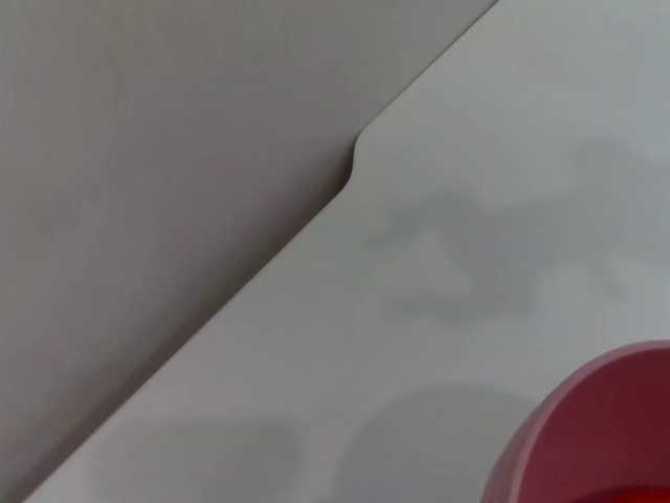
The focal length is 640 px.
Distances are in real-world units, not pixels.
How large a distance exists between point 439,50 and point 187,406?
0.34 m

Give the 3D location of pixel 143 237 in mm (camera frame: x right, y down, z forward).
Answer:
(-96, -9, 335)

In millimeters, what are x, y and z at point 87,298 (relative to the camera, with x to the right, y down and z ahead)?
(-121, 22, 324)

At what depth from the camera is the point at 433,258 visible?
15.81 inches

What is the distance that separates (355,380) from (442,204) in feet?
0.46

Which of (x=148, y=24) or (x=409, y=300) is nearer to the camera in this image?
(x=148, y=24)

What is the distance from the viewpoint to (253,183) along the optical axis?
1.289 ft

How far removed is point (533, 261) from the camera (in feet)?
1.30

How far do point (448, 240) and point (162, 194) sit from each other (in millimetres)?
182

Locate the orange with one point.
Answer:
(627, 495)

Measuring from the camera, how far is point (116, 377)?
1.243ft

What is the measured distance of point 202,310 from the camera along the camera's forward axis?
0.42m

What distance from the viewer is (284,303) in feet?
1.27

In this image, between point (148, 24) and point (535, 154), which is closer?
point (148, 24)

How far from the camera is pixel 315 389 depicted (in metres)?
0.35

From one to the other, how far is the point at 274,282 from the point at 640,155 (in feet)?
0.88

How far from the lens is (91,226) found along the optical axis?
30.1cm

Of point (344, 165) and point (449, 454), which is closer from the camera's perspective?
point (449, 454)
